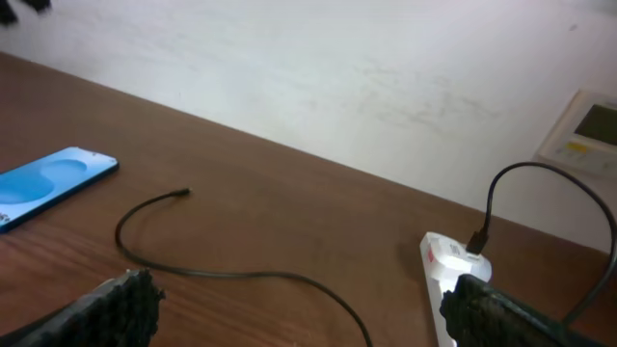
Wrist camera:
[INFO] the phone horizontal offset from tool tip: 29.9 centimetres to the left
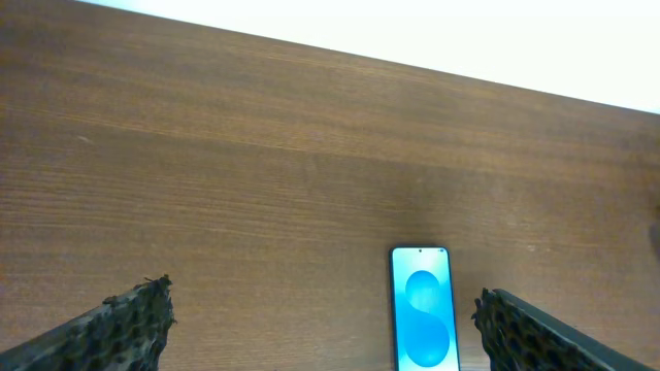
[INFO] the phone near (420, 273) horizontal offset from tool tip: 10.4 centimetres to the right
